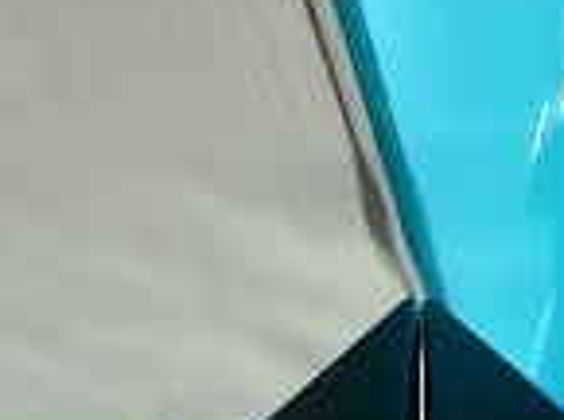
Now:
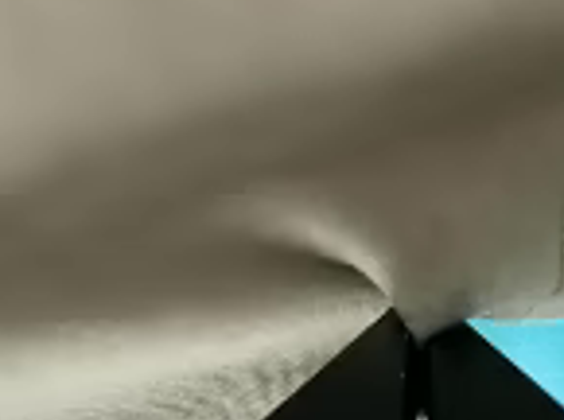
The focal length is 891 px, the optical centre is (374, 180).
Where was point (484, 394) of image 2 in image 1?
on the gripper
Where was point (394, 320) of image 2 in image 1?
on the gripper
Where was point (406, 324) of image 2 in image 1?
on the gripper
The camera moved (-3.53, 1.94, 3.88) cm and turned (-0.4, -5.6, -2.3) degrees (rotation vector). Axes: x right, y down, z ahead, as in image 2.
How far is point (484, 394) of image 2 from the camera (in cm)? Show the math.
In image 1: it moves with the camera, so can't triangulate
Depth ≈ 14.5 cm
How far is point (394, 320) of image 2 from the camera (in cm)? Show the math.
In image 1: it moves with the camera, so can't triangulate
Depth ≈ 18.1 cm
